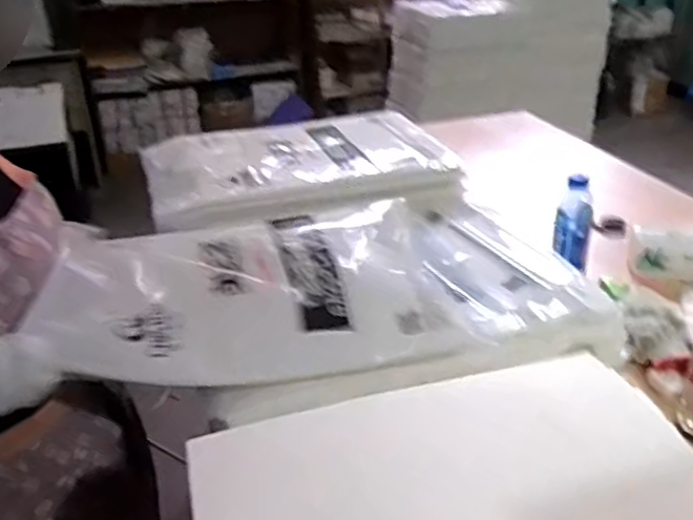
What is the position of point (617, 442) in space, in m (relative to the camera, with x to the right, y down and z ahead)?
(0.292, 0.196, 0.702)

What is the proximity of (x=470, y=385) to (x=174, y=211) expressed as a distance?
694 millimetres

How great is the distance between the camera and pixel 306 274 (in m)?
0.94

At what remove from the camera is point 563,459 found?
708mm

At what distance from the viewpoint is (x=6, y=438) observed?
2.873ft

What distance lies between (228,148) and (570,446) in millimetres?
999

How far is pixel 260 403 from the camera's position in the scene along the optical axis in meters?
0.86

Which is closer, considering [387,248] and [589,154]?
[387,248]

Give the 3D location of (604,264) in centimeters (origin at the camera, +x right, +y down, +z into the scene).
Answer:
(54.7, 0.9, 139.2)

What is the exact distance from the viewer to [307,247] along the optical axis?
1.00 metres

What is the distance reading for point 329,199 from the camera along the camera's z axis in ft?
4.21

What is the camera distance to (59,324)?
816mm

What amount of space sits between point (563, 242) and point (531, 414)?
56.1 cm

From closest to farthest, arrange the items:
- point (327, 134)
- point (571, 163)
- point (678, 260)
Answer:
1. point (678, 260)
2. point (327, 134)
3. point (571, 163)

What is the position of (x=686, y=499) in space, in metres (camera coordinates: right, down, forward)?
(0.333, 0.235, 0.636)

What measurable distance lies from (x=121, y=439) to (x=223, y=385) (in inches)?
11.71

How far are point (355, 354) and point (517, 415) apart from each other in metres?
0.23

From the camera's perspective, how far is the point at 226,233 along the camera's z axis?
101.9 cm

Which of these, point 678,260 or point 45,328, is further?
point 678,260

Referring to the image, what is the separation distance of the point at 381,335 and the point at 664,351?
0.46 metres

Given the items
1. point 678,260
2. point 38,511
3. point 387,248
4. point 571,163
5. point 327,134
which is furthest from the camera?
point 571,163

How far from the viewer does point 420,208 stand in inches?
50.73

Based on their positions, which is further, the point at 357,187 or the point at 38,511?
the point at 357,187
